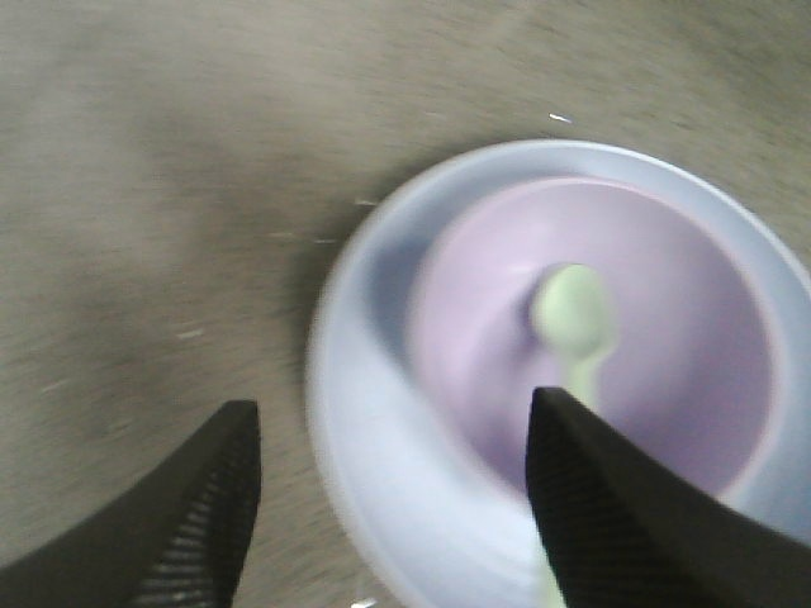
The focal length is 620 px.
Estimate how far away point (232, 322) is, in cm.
30.0
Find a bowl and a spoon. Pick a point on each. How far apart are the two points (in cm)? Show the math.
Bowl: pixel (686, 385), depth ~ 27.0 cm
Spoon: pixel (570, 310), depth ~ 28.5 cm
Difference across the image ~ 5.5 cm
Depth difference = 28.5 - 27.0 = 1.5 cm
Straight-line distance = sqrt(difference across the image**2 + depth difference**2) = sqrt(5.5**2 + 1.5**2) = 5.7 cm
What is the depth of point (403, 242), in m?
0.285
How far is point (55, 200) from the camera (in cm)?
32.2
